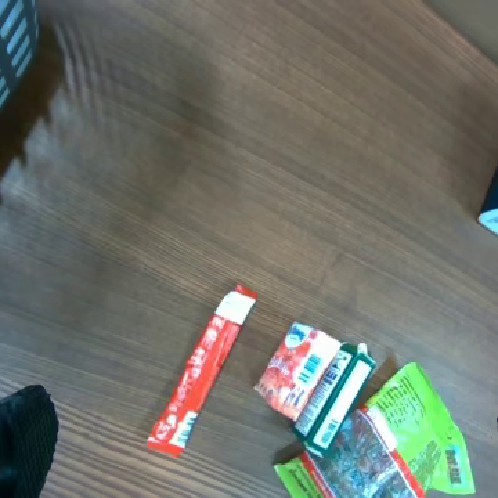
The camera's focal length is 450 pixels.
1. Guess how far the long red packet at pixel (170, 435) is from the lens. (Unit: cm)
37.3
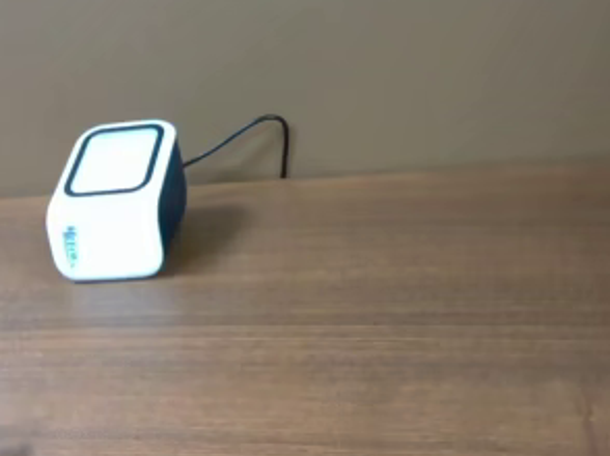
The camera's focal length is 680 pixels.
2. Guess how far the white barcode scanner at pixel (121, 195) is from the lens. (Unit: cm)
50.5
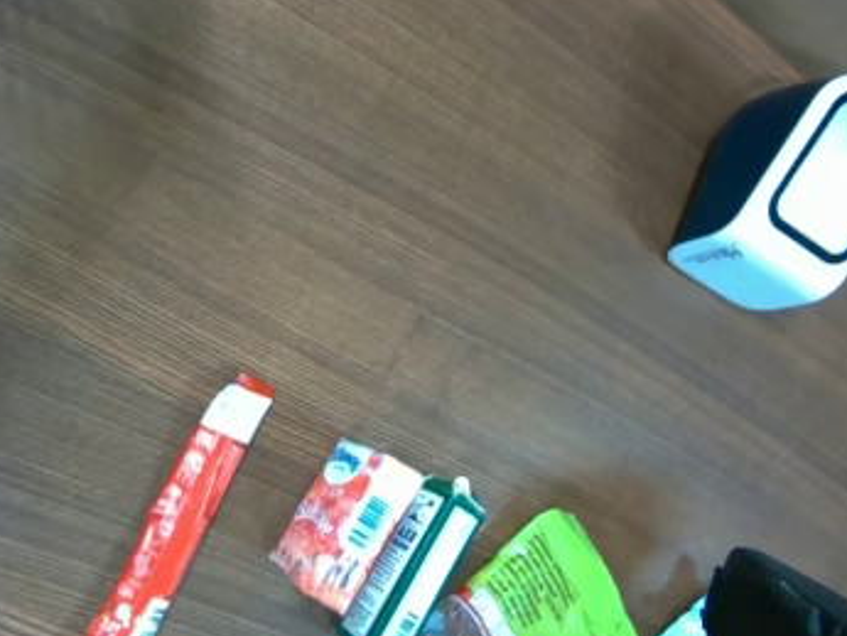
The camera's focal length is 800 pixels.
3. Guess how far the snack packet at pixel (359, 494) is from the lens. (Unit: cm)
37.1
